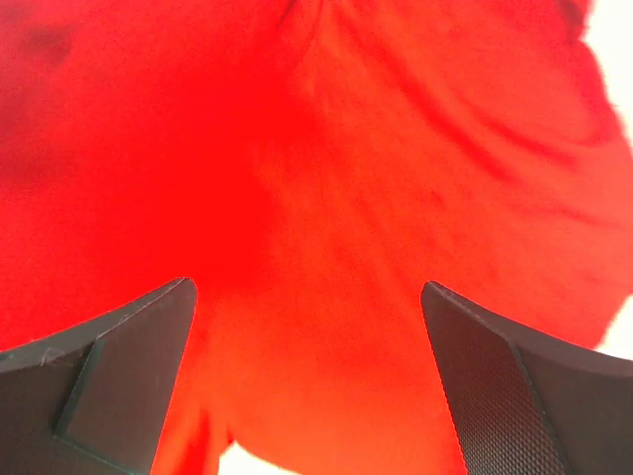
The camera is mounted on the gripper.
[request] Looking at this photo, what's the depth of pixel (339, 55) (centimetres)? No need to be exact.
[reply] That's 24 centimetres.
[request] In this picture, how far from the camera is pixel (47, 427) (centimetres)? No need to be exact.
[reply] It's about 7 centimetres away.
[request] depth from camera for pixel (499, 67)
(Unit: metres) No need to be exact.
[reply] It's roughly 0.30 metres from the lens.
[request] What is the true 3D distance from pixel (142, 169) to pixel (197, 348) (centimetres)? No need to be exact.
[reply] Somewhere around 12 centimetres.
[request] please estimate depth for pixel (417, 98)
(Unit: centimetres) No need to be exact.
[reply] 27 centimetres or so.
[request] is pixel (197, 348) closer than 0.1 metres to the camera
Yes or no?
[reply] no
